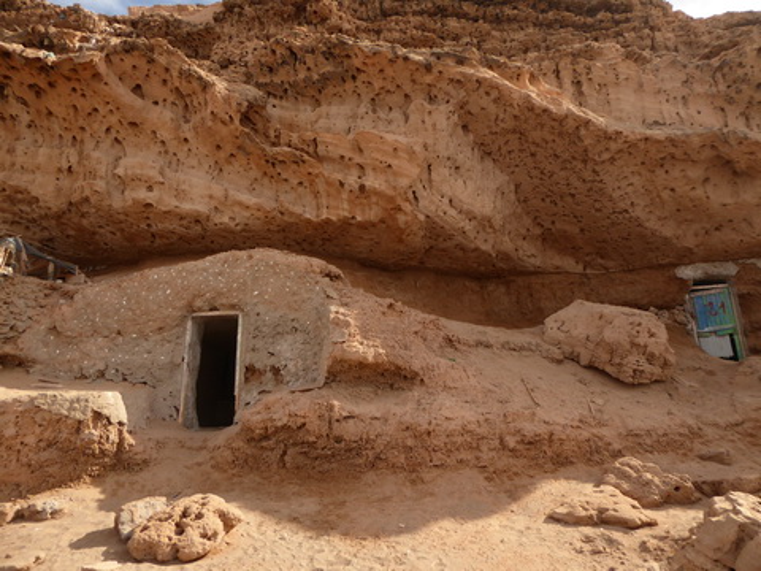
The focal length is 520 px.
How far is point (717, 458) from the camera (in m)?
5.375
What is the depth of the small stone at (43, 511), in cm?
388.7
